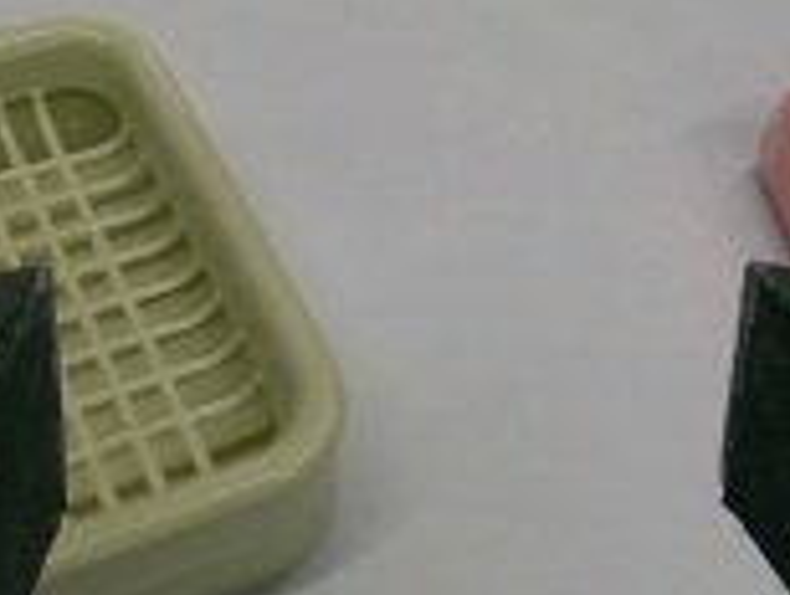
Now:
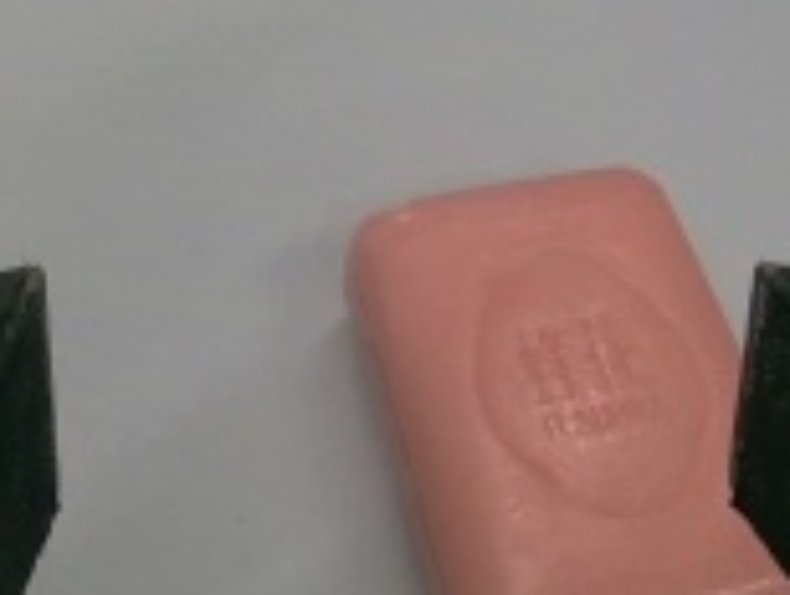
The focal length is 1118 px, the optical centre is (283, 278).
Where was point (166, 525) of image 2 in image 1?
[635, 275]
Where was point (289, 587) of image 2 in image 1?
[725, 324]
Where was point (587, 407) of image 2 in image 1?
out of view
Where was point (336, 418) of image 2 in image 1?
[747, 233]
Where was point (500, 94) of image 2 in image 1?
out of view
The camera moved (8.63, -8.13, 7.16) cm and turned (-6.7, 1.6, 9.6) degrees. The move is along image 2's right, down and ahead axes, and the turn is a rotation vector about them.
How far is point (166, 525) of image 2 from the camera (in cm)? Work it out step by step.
Same point in image 1: (635, 275)
Lens distortion: small
With the camera's turn undone = (635, 275) rotated by (6.7, -1.6, -9.6) degrees = (588, 88)
Parallax in y = 88 - 525 = -437 px
Pixels from centre = 88 - 278 = -190 px
Depth = (focal length * move down - pixels from centre * move ahead) / parallax = (1118 * (-8.13) - (-190) * 7.16) / (-437) = (-9089.34 - (-1360.4)) / (-437) = -7728.94 / (-437) = 17.7 cm
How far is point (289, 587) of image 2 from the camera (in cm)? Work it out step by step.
Same point in image 1: (725, 324)
Lens distortion: small
With the camera's turn undone = (725, 324) rotated by (6.7, -1.6, -9.6) degrees = (682, 122)
Parallax in y = 122 - 587 = -465 px
Pixels from centre = 122 - 278 = -156 px
Depth = (focal length * move down - pixels from centre * move ahead) / parallax = (1118 * (-8.13) - (-156) * 7.16) / (-465) = (-9089.34 - (-1116.96)) / (-465) = -7972.38 / (-465) = 17.1 cm
